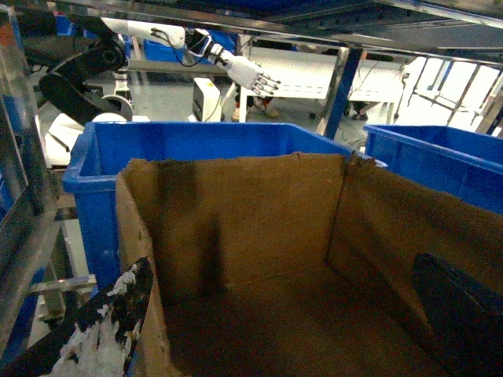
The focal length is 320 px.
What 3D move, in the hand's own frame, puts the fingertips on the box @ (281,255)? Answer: right: 27 millimetres; down: 249 millimetres; forward: 289 millimetres
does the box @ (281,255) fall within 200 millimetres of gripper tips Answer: nope
